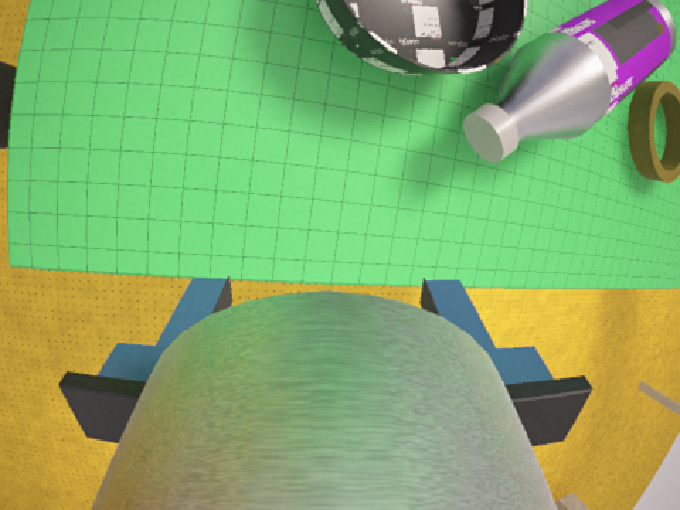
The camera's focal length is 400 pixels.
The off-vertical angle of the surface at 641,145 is 0 degrees.
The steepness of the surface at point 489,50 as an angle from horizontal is 84 degrees.
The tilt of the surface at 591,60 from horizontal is 24 degrees.
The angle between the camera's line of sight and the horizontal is 66 degrees.
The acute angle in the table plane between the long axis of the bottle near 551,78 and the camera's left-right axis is 32 degrees.
